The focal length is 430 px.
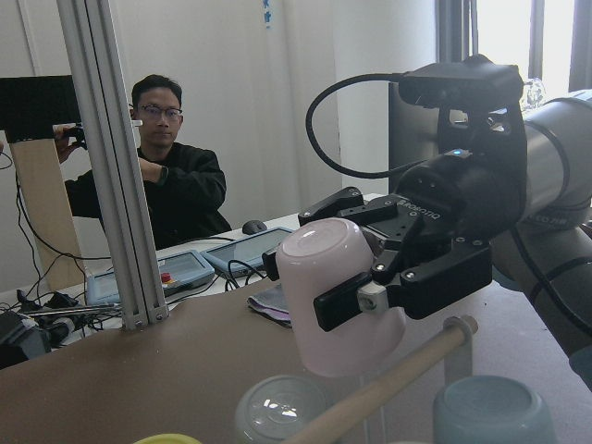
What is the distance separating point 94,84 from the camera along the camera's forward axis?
1.917 feet

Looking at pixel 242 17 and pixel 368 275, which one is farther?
pixel 242 17

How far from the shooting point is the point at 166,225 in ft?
5.144

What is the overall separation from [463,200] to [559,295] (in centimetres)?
12.9

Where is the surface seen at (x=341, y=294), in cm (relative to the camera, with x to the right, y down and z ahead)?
(2.6, 4.0, 24.7)

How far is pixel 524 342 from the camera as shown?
1.798ft

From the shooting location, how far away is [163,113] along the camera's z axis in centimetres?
160.8

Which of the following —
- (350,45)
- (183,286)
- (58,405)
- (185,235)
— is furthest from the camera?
(350,45)

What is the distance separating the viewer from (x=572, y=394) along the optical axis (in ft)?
1.472

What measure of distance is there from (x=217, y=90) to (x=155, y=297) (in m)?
2.330

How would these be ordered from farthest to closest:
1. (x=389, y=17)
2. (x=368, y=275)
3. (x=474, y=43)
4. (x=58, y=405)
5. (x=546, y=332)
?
(x=474, y=43) → (x=389, y=17) → (x=546, y=332) → (x=58, y=405) → (x=368, y=275)

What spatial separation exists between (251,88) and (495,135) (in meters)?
2.792

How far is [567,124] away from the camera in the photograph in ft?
1.049

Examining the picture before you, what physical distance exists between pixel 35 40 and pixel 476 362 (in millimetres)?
2512

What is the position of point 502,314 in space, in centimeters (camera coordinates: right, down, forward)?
(29.8, 12.9, 62.1)

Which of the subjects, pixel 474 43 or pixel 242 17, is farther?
pixel 474 43

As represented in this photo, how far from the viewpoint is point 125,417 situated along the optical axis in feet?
1.580

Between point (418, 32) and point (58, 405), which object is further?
point (418, 32)

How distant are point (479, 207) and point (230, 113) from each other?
2738mm

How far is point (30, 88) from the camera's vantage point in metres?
1.051

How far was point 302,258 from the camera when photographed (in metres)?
0.259

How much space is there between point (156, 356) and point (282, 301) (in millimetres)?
211

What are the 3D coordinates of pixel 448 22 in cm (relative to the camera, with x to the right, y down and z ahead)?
(101.6, -135.3, 287.7)
